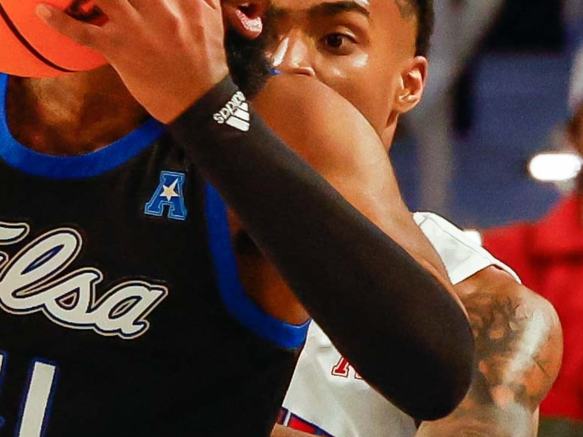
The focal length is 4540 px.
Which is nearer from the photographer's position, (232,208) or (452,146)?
(232,208)

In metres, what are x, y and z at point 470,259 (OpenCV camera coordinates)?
(0.26, 0.06, 6.67)

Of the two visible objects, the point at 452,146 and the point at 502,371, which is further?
the point at 452,146

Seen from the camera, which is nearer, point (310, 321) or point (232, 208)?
point (232, 208)

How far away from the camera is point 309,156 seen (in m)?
4.71

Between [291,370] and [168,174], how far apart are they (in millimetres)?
314

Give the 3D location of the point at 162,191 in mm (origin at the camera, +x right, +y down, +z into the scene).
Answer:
(-134, -28, 4706)

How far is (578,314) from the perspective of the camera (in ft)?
35.6

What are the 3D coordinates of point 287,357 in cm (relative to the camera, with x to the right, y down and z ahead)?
(0, 15, 482)

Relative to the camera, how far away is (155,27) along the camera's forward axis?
411 centimetres

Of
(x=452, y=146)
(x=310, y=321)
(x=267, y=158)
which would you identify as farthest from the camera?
(x=452, y=146)

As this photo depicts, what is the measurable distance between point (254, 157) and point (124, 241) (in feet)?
1.74

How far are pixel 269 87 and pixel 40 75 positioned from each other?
1.36 feet

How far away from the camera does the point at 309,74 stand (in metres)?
5.52

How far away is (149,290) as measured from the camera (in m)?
4.65

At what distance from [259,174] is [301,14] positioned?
200 cm

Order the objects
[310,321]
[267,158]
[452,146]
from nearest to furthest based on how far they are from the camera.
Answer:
[267,158] < [310,321] < [452,146]

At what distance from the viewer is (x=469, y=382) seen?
439 cm

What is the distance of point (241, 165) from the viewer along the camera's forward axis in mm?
4153

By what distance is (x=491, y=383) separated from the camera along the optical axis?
6165 millimetres

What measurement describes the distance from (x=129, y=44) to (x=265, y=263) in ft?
2.06

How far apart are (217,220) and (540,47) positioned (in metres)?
11.0

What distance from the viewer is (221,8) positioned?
15.3 ft
